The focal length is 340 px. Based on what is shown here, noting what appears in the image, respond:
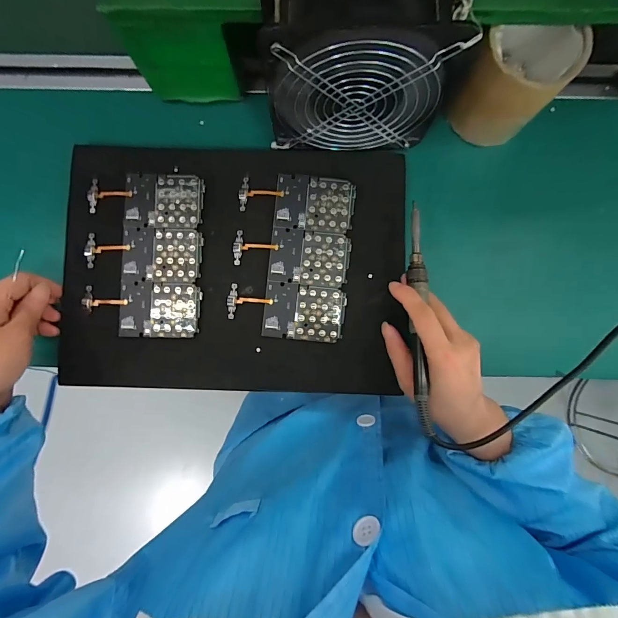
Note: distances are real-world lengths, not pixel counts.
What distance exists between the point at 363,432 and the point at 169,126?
38.2cm

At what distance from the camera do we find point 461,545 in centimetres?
21.9

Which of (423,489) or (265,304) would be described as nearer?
(423,489)

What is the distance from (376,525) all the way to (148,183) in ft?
1.20

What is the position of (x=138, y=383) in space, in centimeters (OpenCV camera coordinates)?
(-16.9, 7.4, 33.4)

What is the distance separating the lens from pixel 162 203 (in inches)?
13.56

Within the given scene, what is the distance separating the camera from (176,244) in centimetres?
34.2

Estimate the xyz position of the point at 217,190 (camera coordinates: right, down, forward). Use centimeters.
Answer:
(-9.4, -12.2, 34.6)

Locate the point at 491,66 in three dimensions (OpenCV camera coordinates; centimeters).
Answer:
(15.2, -20.2, 28.1)

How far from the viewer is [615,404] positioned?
1.11 m

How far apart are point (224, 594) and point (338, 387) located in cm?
18.3

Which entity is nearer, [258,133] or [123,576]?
[123,576]

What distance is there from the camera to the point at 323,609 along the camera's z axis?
178mm

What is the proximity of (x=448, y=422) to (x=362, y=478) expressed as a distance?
9.2 centimetres

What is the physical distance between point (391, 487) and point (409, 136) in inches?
12.70

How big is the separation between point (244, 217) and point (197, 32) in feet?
0.51

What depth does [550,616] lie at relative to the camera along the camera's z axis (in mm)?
162

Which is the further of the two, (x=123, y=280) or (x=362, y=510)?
(x=123, y=280)

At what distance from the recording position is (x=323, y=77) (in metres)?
0.26

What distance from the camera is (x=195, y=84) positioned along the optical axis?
1.089ft

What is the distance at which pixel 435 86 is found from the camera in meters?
0.26
